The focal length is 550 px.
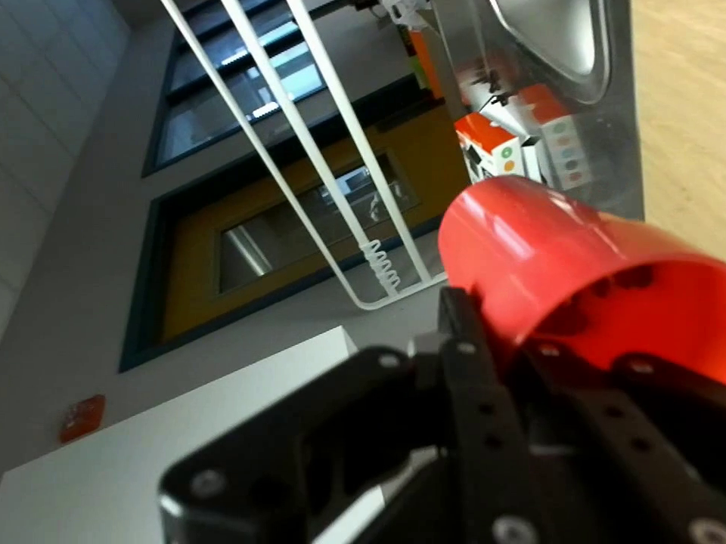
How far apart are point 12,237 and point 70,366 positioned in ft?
2.80

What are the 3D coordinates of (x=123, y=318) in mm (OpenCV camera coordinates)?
(-990, 192, 2296)

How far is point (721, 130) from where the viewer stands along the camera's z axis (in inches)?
17.84

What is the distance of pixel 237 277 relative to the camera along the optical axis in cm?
264.8

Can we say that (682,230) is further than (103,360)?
No

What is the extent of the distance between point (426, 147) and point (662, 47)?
247.8cm

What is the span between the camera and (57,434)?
1.93 meters

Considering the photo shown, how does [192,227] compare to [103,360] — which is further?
[192,227]

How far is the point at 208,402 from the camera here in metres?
1.19

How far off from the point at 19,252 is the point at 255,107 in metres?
1.78

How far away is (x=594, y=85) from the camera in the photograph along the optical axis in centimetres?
65.1

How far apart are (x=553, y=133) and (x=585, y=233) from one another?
77.8 centimetres

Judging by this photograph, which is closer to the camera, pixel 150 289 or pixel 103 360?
pixel 103 360

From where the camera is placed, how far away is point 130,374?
2069mm

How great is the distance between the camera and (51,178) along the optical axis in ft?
10.01

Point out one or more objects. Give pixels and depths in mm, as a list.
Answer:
- cup [518,234]: 161 mm

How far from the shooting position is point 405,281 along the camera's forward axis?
2.15 metres

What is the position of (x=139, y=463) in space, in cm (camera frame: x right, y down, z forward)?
(-45.6, 39.1, 113.2)
